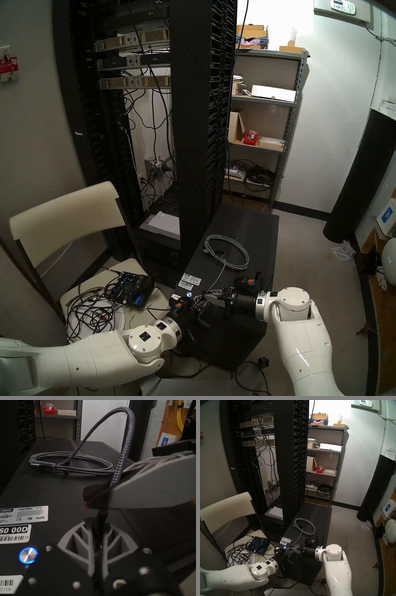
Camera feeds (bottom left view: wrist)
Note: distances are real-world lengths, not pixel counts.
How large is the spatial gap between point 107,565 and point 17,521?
0.13m

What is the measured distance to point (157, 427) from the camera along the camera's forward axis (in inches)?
52.76

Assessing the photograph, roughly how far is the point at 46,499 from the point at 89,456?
8.79 inches

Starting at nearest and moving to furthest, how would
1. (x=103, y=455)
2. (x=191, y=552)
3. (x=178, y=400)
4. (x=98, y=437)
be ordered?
(x=191, y=552) → (x=103, y=455) → (x=178, y=400) → (x=98, y=437)

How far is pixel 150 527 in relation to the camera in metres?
0.16

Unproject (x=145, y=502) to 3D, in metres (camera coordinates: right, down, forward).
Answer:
(0.026, 0.003, 0.070)

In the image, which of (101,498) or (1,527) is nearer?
(101,498)

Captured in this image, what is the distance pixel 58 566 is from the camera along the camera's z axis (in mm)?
66

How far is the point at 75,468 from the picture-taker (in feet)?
0.86

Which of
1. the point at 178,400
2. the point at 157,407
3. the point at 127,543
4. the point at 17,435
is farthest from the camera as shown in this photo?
the point at 157,407

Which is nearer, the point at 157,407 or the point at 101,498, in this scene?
the point at 101,498

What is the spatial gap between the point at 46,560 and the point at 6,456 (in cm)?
41.4

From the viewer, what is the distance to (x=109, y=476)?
287 mm

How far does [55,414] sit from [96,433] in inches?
23.60

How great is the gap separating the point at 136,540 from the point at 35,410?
4.709ft

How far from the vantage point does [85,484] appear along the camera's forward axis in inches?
9.49

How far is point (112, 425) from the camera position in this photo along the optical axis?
1.58 metres

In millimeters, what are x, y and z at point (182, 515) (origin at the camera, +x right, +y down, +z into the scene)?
(132, 28, 190)

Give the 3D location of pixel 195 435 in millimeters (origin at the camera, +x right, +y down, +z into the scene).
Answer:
(81, -51, 92)

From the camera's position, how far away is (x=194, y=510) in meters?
0.20

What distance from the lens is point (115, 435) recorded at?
1669mm

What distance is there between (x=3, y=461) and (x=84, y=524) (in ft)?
1.32

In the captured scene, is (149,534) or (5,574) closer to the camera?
(5,574)
